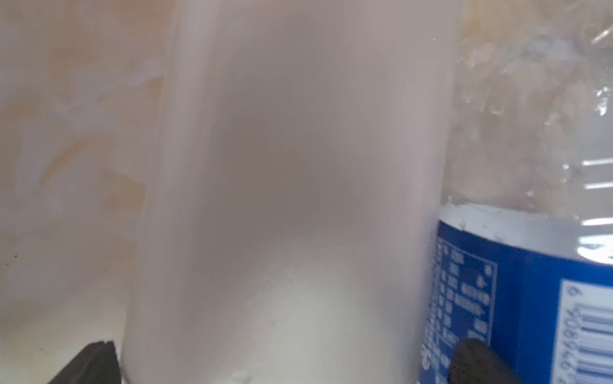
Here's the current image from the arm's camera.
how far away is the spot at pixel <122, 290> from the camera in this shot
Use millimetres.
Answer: roughly 125 mm
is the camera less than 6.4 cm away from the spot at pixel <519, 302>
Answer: no
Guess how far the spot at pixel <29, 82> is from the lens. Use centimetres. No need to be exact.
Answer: roughly 11 cm
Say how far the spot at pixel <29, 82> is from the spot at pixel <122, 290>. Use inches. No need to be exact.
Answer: roughly 2 in
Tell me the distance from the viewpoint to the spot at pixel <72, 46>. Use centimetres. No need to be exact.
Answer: roughly 11 cm
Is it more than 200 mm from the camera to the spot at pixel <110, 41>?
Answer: no
